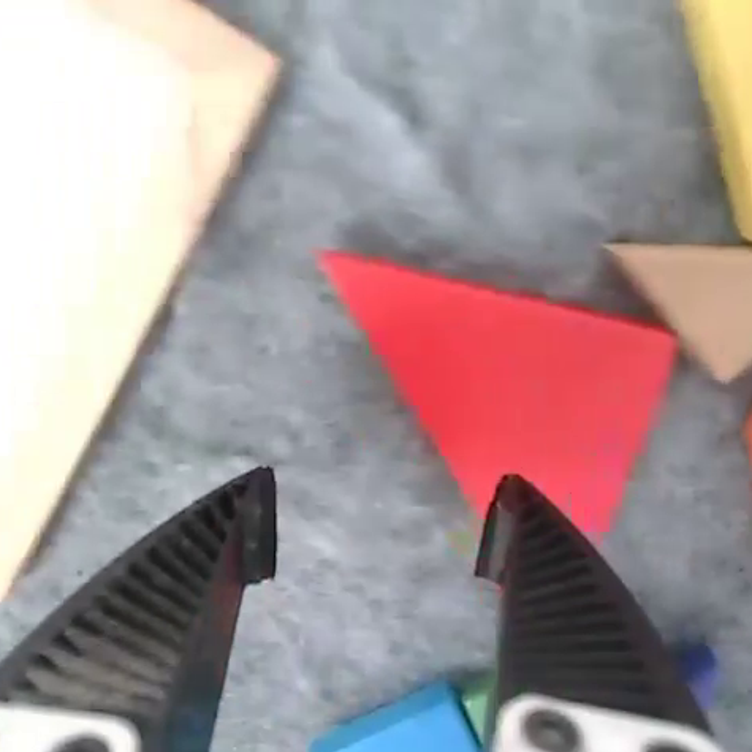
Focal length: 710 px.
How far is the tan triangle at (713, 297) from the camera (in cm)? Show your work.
Actual size ≈ 2.3 cm
Opposite edges: (712, 372), (715, 245)
Size in pixels = √((715 - 712)² + (372 - 245)²) = 127 px
Distance = focal length · actual size / size in pixels = 710 · 2.3 / 127 = 12.9 cm
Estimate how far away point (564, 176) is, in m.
0.13
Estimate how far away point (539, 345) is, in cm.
13.4
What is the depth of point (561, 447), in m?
0.14
